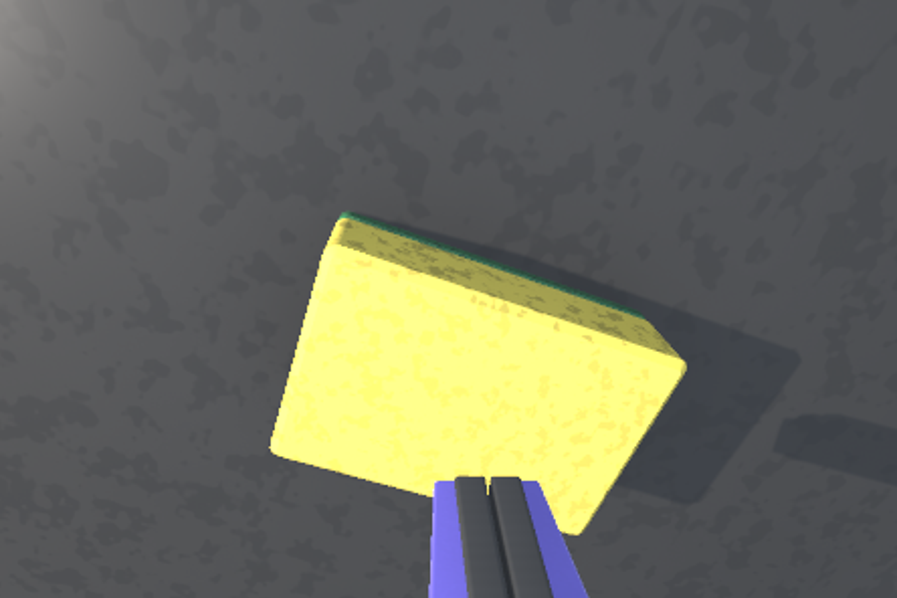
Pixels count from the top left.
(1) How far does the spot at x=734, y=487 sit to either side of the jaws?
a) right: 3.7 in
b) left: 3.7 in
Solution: a
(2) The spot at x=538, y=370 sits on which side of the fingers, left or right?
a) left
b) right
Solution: b
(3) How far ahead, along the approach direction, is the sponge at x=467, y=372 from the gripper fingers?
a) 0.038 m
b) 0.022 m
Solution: a
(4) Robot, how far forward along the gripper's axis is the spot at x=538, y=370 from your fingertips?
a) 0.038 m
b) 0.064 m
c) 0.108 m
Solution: a
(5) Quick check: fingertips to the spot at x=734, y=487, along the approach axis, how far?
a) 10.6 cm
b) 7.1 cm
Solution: b
